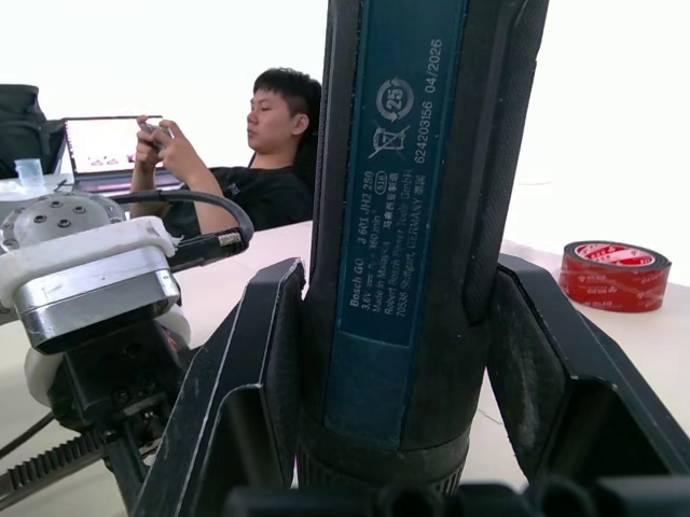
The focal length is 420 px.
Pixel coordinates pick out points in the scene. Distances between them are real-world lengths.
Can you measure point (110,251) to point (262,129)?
approx 39.1 in

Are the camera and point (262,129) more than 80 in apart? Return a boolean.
false

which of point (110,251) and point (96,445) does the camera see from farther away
Looks like point (96,445).

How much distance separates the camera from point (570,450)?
Roughly 2.4 in from the viewpoint.

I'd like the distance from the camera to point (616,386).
The camera is 2.2 in from point (616,386).

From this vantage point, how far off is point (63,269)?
4.2 in, roughly.

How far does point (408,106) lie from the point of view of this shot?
I'd estimate 2.5 in.

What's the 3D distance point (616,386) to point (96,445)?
6.0 in

